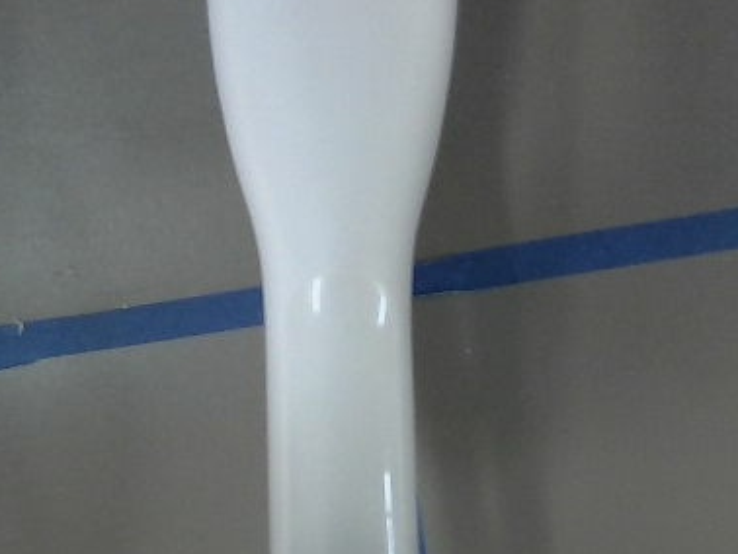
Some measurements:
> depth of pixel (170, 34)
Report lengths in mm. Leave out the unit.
205
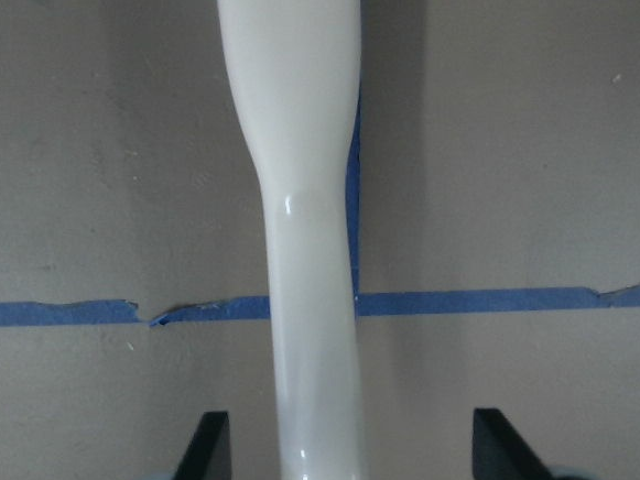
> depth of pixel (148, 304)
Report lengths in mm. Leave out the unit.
201
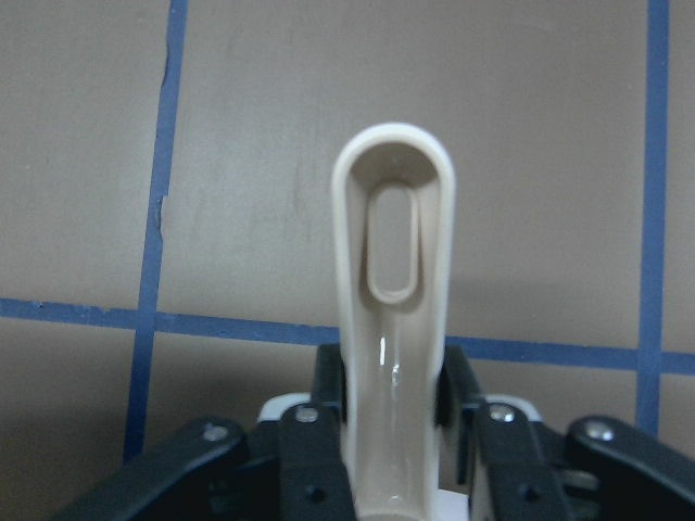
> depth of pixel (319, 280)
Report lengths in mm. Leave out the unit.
248
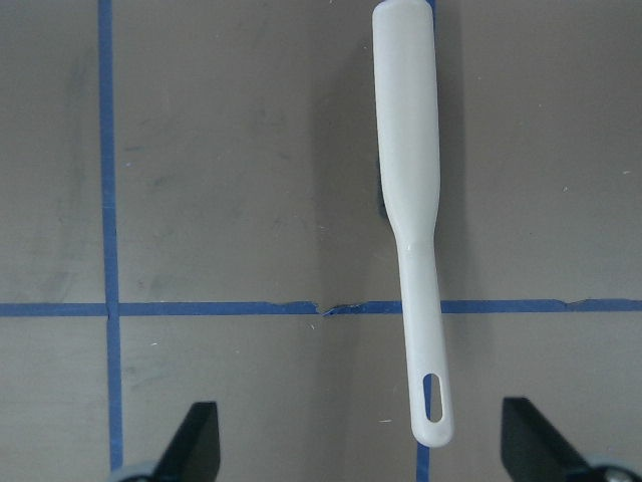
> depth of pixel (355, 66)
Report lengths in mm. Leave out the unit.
342
